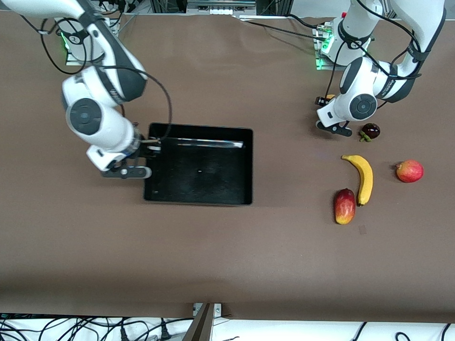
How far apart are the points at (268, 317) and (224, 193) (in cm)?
40.2
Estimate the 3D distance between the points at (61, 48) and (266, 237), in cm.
110.9
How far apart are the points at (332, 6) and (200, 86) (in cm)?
161.6
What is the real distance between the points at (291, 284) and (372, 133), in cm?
60.5
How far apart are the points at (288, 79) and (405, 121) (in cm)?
47.1
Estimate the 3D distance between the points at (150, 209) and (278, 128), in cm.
55.9
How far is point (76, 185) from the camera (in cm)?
109.5
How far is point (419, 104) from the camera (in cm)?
120.5
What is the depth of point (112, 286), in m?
0.98
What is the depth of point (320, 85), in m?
1.24
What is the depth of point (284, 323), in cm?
95.8
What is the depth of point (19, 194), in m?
1.09
